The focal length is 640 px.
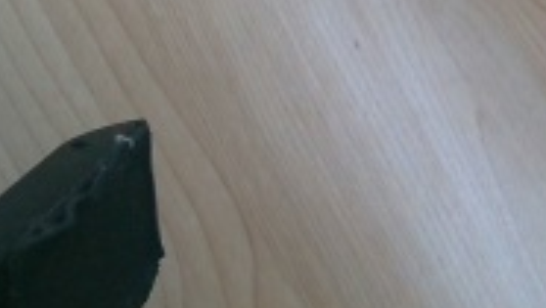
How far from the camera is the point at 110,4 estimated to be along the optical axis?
24.4 centimetres

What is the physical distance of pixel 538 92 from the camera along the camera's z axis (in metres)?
0.240

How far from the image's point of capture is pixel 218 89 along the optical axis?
0.793 ft

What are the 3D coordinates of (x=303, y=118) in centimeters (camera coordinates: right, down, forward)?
(1.2, -1.4, 24.1)

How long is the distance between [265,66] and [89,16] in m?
0.067

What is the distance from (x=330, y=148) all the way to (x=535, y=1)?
103 mm

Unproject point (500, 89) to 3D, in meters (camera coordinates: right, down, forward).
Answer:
(0.090, -0.025, 0.240)

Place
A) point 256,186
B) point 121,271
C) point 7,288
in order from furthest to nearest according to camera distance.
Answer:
point 256,186, point 121,271, point 7,288

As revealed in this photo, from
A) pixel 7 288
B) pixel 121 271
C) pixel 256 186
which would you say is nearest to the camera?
pixel 7 288

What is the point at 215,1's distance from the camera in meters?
0.244

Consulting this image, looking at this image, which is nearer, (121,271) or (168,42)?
(121,271)

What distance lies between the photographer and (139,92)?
0.242 m

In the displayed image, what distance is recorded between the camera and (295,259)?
238mm

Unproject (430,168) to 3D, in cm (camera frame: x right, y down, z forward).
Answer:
(6.0, 0.6, 23.9)

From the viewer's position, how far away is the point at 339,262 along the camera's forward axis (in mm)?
237

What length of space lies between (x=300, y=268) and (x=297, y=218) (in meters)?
0.018

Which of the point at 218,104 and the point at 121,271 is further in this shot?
the point at 218,104

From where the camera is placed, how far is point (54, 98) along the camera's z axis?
0.243 meters

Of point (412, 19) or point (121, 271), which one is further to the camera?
point (412, 19)

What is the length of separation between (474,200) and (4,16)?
0.612 feet

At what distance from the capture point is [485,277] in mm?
236

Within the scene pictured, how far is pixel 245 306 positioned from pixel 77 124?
8.9 centimetres

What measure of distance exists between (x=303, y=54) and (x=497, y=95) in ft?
0.254
